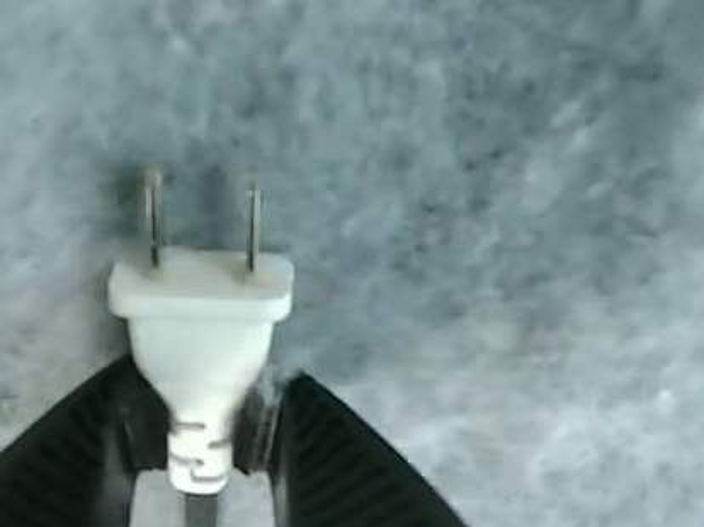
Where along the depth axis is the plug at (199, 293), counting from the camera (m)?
0.101 metres
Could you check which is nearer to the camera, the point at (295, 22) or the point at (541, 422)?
the point at (295, 22)
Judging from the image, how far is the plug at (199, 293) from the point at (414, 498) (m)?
0.037 metres
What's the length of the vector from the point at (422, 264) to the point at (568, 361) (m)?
0.031 metres
